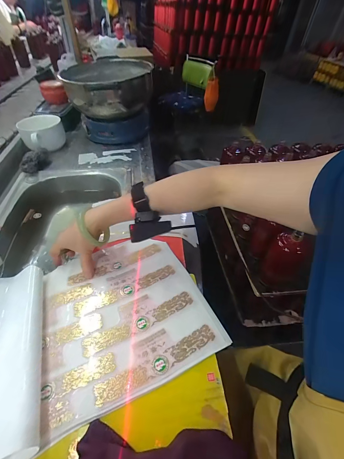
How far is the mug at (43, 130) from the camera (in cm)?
79.6
